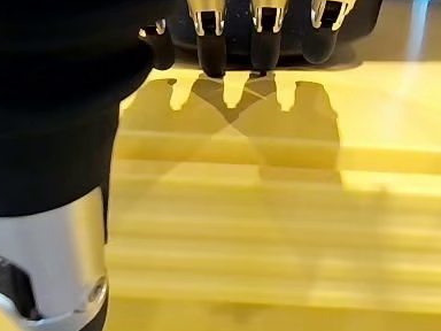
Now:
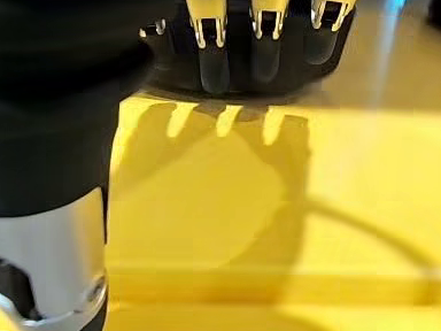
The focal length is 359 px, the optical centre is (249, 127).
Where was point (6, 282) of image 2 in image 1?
on the gripper
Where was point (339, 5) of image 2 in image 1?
on the gripper
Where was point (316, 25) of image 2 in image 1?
on the gripper
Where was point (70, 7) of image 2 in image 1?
on the gripper
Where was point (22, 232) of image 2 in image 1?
on the gripper
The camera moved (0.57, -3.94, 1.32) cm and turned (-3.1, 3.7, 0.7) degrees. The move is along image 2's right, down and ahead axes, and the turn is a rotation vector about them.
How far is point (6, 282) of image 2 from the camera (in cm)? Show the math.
Match in image 1: it moves with the camera, so can't triangulate
Depth by eye: about 5.9 cm
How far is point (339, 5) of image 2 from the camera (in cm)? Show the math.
Match in image 1: it moves with the camera, so can't triangulate
Depth by eye: about 13.3 cm
